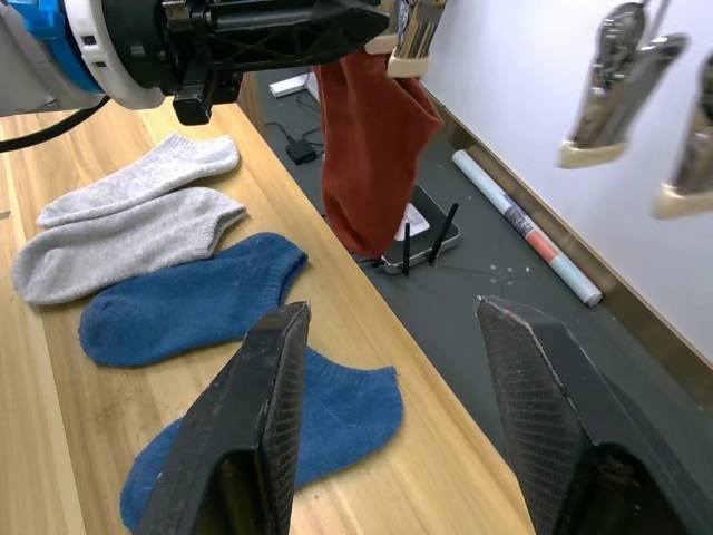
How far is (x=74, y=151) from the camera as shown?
1.546ft

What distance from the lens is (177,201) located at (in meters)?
0.406

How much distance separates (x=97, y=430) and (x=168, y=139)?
295mm

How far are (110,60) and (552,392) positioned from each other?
207 millimetres

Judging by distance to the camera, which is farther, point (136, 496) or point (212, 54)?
point (136, 496)

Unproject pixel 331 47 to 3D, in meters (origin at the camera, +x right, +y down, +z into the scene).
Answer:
(-0.011, -0.095, 0.187)

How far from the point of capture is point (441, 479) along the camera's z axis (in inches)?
10.77

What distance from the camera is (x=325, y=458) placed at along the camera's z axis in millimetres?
276

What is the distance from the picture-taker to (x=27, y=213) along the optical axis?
41.5cm

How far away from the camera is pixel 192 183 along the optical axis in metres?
0.429

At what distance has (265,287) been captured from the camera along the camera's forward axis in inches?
13.87

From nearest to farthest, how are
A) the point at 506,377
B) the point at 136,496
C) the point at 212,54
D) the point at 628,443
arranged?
the point at 628,443 → the point at 506,377 → the point at 212,54 → the point at 136,496

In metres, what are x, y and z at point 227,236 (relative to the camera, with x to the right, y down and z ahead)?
(-0.115, -0.026, 0.390)

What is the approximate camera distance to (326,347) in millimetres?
329

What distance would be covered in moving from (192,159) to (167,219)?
7.8 cm

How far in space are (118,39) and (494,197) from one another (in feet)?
3.992

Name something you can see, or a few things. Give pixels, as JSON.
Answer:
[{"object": "rust-red sock", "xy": [373, 156]}]

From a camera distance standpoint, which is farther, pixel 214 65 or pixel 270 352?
pixel 214 65
